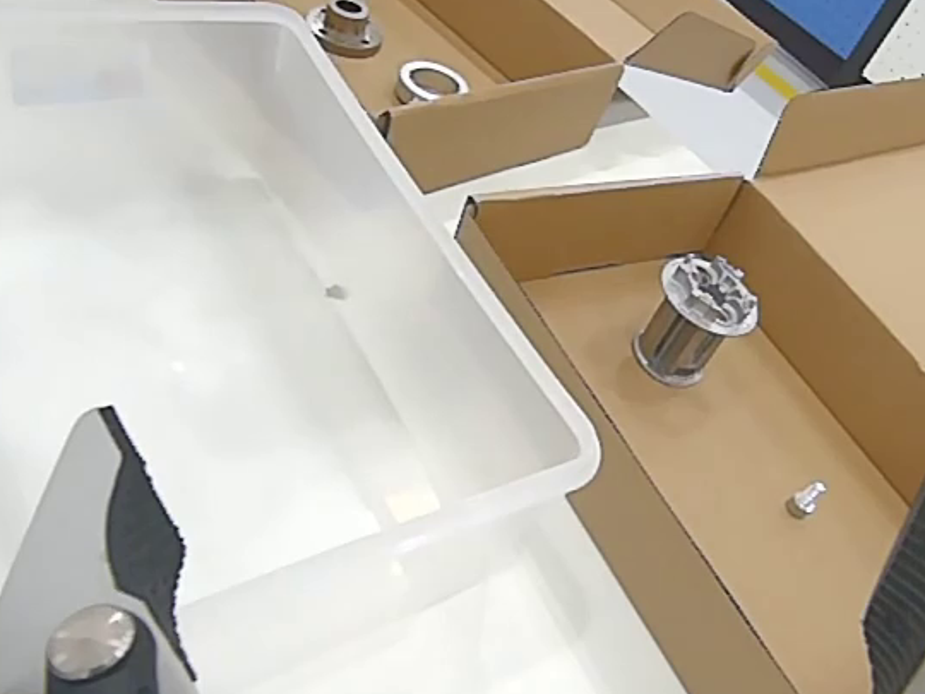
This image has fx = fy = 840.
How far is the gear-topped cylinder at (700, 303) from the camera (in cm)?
45.7
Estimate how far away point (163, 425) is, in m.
0.341
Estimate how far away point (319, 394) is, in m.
0.380
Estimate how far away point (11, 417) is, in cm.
31.8
